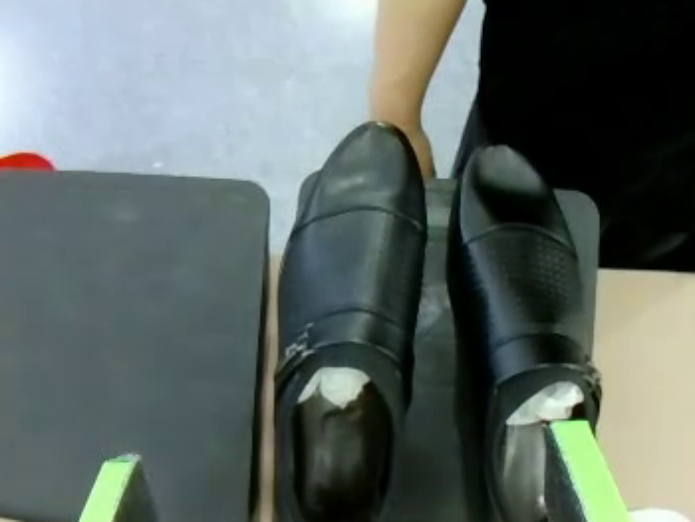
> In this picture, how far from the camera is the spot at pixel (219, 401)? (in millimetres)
about 468 mm
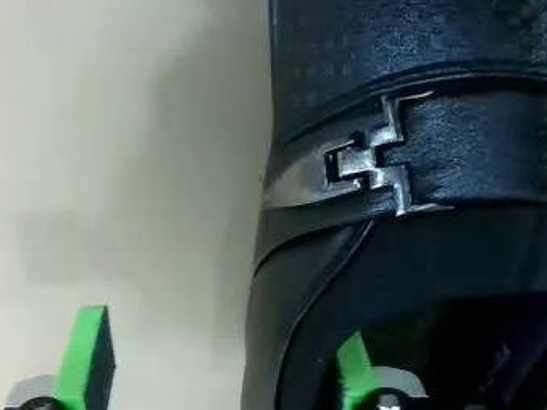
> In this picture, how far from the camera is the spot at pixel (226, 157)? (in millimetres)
about 185 mm
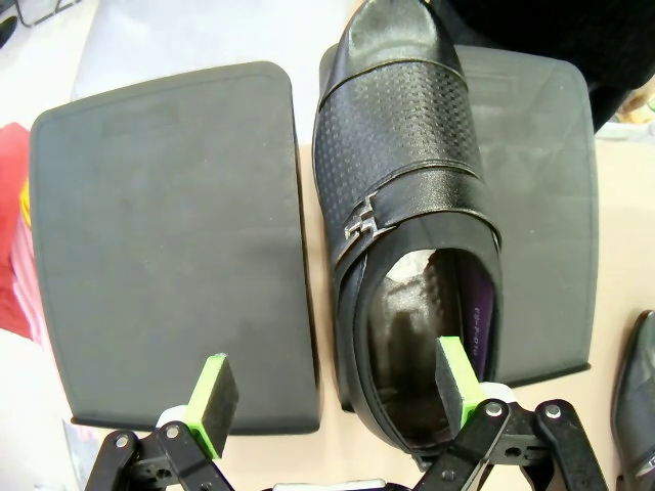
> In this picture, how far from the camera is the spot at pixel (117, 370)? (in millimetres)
about 234 mm
